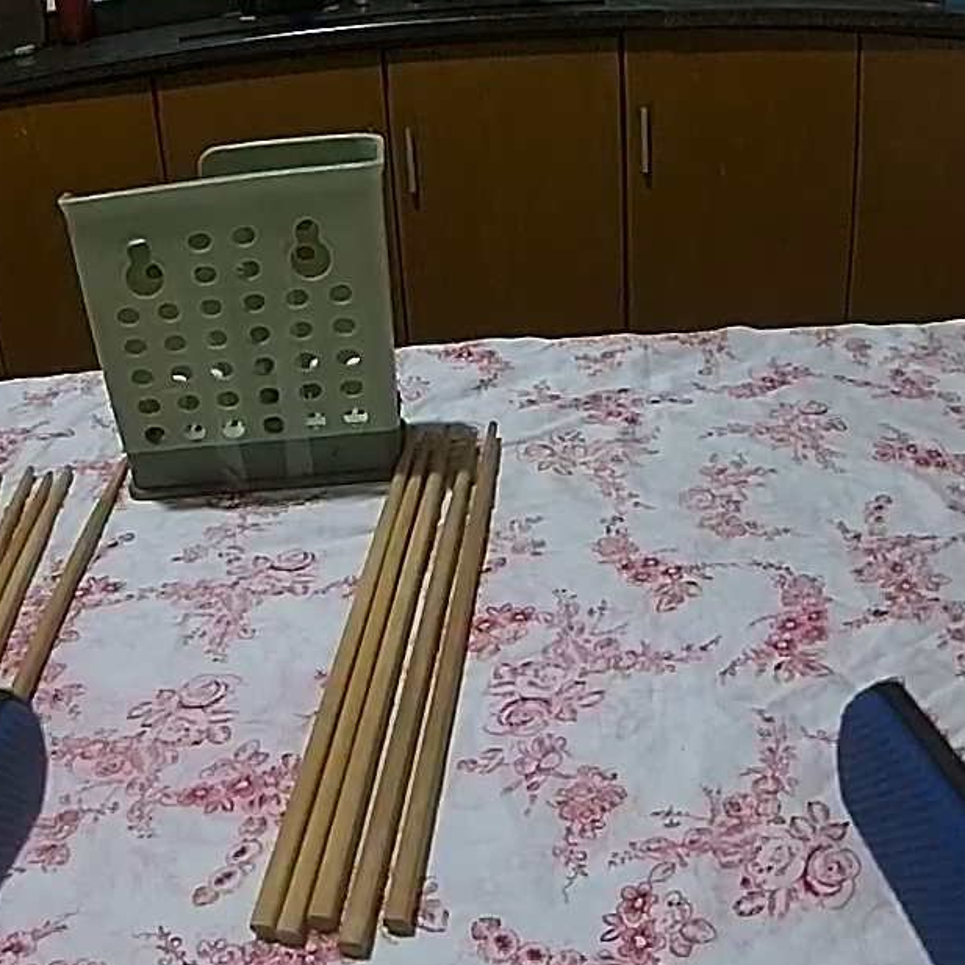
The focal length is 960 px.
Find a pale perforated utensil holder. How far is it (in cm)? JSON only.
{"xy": [238, 290], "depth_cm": 38.0}
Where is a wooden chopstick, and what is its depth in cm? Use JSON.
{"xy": [404, 890], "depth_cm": 22.9}
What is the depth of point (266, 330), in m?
0.392
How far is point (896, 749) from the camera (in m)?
0.099
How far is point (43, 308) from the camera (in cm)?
159.3
